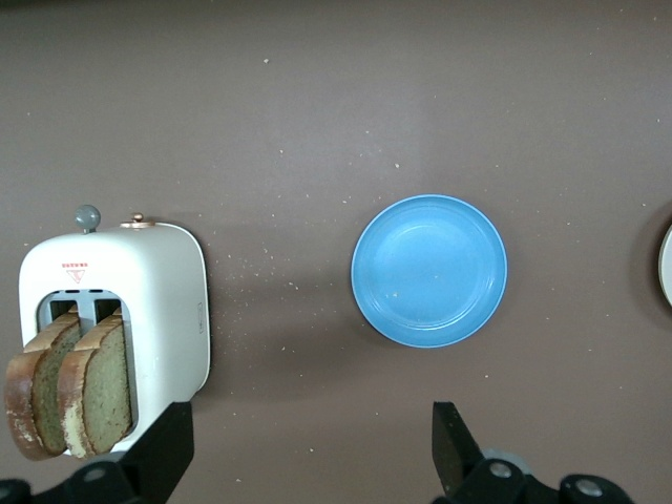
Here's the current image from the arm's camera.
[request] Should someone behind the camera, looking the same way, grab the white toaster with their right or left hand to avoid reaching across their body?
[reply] left
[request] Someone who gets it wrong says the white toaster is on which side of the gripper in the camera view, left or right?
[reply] right
